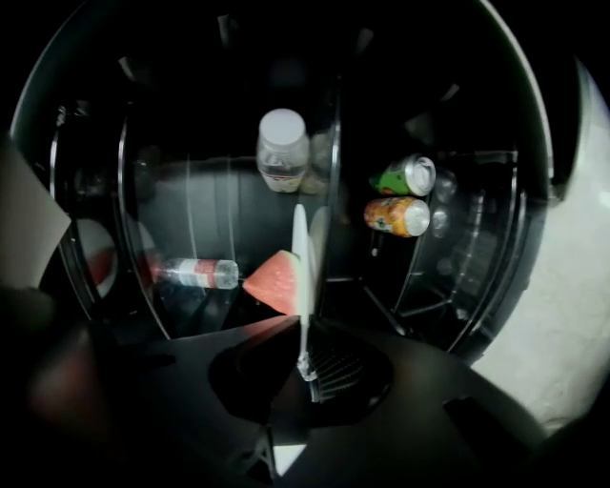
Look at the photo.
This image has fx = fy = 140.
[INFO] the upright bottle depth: 12.3 centimetres.
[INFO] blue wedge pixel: Not in the image.
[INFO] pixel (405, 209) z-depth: 18.6 centimetres.
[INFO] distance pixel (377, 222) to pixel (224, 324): 33.3 centimetres.
